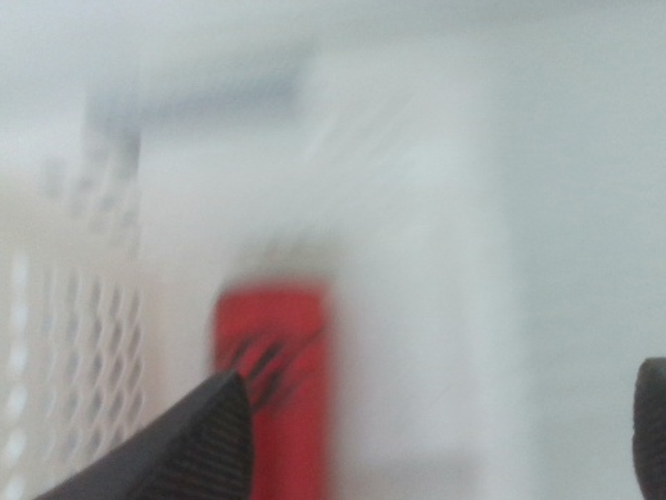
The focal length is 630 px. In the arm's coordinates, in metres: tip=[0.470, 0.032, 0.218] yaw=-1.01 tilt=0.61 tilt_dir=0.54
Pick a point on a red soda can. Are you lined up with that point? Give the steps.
Red soda can: pixel (274, 375)
Going straight down, the gripper lands at: (432, 411)
Offset right in the picture ≈ -0.068 m
Offset up in the picture ≈ 0.017 m
Picture right, in the arm's axes = (cos(yaw), sin(yaw)) = (cos(-1.01), sin(-1.01)) = (0.532, -0.847)
Picture up, in the arm's axes = (-sin(yaw), cos(yaw)) = (0.847, 0.532)
Move = offset right × picture right + offset up × picture up = -0.068 × (0.532, -0.847) + 0.017 × (0.847, 0.532) = (-0.022, 0.067) m
New position = tip + move = (0.470, 0.032) + (-0.022, 0.067) = (0.448, 0.099) m
Distance to move = √((-0.022)² + 0.067²) = 0.071 m
Lined up (within 0.02 m)? 0.071 ≥ 0.02, so no
